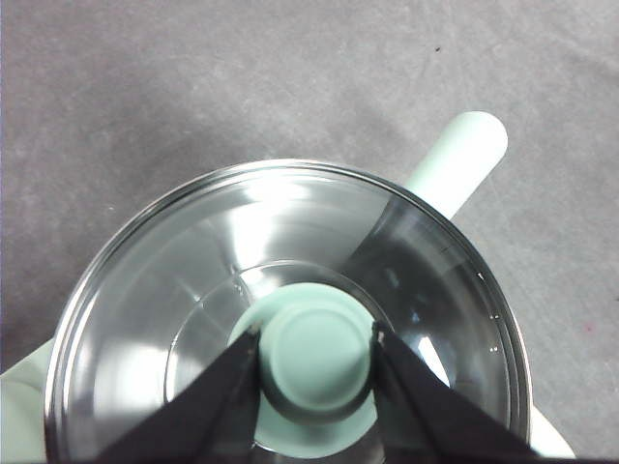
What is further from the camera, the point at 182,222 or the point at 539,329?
the point at 539,329

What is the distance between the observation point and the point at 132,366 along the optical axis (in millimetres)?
159

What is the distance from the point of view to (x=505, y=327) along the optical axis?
16.0cm

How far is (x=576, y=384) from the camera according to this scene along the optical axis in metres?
0.303

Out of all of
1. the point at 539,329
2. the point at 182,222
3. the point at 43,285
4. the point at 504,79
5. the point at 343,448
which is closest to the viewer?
the point at 343,448

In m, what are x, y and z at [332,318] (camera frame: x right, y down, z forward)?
(0.004, 0.022, 0.110)

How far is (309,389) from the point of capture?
0.342 feet

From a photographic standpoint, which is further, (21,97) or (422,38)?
(422,38)

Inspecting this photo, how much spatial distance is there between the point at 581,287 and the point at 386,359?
0.962 ft

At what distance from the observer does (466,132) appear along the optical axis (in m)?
0.219

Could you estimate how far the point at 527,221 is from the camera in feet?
1.124

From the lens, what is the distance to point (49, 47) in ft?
1.125

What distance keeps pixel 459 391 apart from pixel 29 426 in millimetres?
179

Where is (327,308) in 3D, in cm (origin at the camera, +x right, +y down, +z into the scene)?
(0.3, 1.9, 11.1)

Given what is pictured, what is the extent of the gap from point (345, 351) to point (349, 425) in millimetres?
22

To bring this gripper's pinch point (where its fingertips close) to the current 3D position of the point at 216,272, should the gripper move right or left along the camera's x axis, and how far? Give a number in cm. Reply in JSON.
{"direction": "left", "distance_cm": 4.1}

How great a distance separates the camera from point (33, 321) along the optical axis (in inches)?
10.85

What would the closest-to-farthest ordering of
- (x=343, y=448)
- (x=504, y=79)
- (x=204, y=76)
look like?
(x=343, y=448) < (x=204, y=76) < (x=504, y=79)

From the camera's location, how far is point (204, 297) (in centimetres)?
17.5

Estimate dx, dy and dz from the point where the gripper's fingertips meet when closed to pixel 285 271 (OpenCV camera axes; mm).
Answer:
(-14, -14, 56)

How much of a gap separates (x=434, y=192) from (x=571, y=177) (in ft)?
0.720

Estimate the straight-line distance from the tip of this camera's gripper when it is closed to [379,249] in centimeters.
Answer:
6.3

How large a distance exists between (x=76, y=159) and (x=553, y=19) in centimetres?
43.8

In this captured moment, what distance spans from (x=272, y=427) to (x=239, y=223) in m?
0.080

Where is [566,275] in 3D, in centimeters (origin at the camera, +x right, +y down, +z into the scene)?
(18.7, 3.2, 33.1)

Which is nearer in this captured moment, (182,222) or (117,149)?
(182,222)

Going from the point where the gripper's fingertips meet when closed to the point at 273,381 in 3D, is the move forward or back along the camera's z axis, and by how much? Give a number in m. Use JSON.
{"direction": "back", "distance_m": 0.018}
